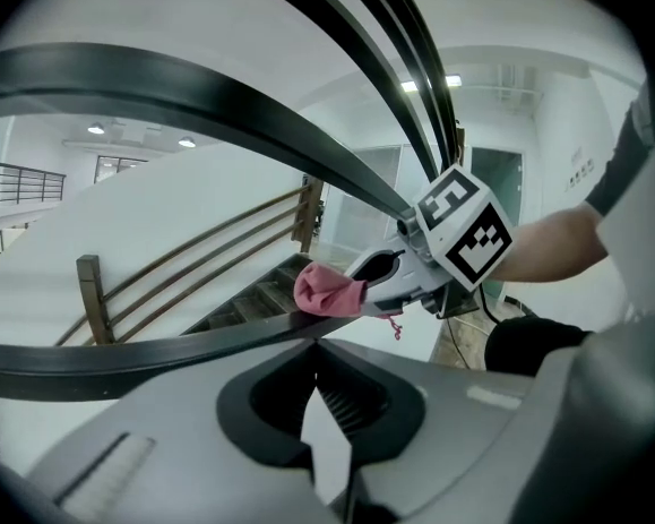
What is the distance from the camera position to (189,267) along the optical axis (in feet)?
3.468

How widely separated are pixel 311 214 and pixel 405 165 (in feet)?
7.199

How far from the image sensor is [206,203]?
3.443ft

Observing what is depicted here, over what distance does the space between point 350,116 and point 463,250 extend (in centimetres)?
435.0

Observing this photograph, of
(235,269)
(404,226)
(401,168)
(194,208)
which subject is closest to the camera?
(404,226)

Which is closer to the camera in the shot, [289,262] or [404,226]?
[404,226]

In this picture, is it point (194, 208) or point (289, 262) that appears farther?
point (289, 262)

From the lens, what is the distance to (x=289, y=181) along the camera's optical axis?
150.5 centimetres

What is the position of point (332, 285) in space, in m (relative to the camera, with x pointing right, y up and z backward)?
(0.005, -0.028, -0.198)

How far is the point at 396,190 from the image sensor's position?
279.9 cm

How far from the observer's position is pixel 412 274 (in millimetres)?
183

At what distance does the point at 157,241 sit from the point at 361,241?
10.051ft

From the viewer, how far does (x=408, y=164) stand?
8.587 feet

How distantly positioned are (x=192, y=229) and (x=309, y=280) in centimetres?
129.7

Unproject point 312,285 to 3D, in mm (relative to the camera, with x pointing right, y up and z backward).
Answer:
(-17, -28, -194)

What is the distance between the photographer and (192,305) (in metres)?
1.123

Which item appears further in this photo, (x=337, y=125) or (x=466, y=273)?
(x=337, y=125)

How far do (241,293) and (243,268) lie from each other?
0.221m

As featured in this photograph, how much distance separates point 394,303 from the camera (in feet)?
0.645

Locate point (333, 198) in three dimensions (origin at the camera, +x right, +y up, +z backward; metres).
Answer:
(0.127, 1.321, -3.413)

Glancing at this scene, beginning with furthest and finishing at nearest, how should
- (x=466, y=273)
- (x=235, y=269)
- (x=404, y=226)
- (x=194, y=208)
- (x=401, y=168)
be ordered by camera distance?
(x=401, y=168)
(x=235, y=269)
(x=194, y=208)
(x=404, y=226)
(x=466, y=273)

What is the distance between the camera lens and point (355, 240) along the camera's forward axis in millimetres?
3375

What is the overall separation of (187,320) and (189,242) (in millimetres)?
653
